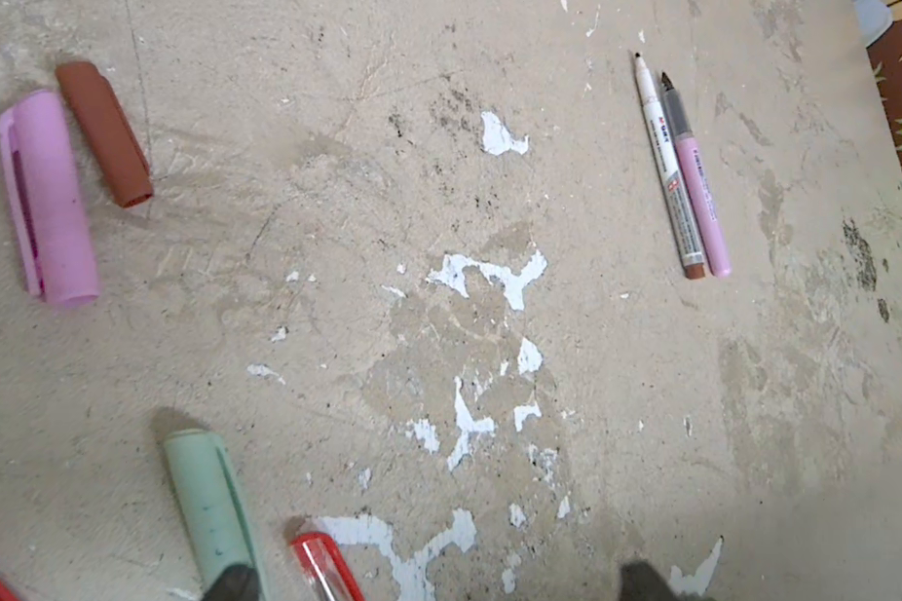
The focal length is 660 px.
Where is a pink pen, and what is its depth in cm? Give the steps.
Position in the image: (673, 103)
Edge pixels: (665, 73), (722, 275)
Size in pixels = √((722 - 665)² + (275 - 73)²) = 210 px
Real size ≈ 12.1 cm
Depth = focal length × real size / size in pixels = 660 × 12.1 / 210 = 38.0 cm
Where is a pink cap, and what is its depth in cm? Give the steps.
Position in the image: (37, 152)
Edge pixels: (24, 99), (68, 305)
Size in pixels = √((68 - 24)² + (305 - 99)²) = 211 px
Real size ≈ 5.6 cm
Depth = focal length × real size / size in pixels = 660 × 5.6 / 211 = 17.5 cm
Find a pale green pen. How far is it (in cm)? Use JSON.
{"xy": [206, 485], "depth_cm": 18.2}
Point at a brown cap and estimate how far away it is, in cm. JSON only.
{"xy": [89, 95], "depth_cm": 19.4}
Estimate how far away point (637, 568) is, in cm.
9.4
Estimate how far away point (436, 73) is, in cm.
29.7
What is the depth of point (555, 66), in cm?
35.3
